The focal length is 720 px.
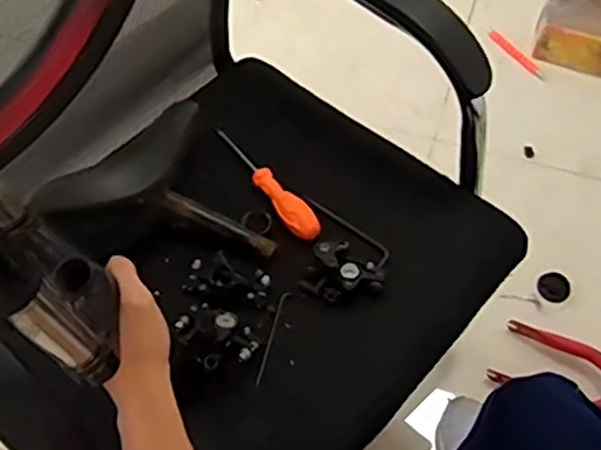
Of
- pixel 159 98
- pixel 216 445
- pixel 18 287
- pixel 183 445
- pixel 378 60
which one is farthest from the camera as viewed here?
pixel 378 60

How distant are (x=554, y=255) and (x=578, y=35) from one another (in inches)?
19.07

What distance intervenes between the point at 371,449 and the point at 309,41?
903 millimetres

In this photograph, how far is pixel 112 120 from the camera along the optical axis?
92.4 cm

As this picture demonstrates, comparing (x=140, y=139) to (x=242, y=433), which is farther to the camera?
(x=140, y=139)

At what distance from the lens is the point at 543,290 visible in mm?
1238

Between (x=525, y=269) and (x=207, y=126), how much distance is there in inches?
26.53

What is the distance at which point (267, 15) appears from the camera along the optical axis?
1.632 m

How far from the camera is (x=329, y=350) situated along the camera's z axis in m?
0.711

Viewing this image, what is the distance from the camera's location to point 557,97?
57.03 inches

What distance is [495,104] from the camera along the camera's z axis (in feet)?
4.688

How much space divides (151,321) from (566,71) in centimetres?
123.2

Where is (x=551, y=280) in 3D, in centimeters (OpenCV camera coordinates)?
(44.0, 9.7, 125.0)

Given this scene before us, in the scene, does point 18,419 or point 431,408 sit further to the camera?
point 431,408

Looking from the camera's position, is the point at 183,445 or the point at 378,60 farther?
the point at 378,60

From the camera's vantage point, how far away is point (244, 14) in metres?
1.652

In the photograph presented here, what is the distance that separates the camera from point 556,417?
24.05 inches

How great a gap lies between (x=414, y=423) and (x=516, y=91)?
718mm

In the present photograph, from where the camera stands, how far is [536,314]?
120.5 centimetres

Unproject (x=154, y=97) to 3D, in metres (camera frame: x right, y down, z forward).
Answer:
(-0.190, -0.167, 0.937)

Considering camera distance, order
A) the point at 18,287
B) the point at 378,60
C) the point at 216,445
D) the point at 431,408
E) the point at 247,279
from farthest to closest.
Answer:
the point at 378,60 → the point at 431,408 → the point at 247,279 → the point at 216,445 → the point at 18,287

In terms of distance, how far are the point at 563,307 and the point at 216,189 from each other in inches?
27.86

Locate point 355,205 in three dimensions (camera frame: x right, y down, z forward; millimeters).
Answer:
(61, -21, 791)
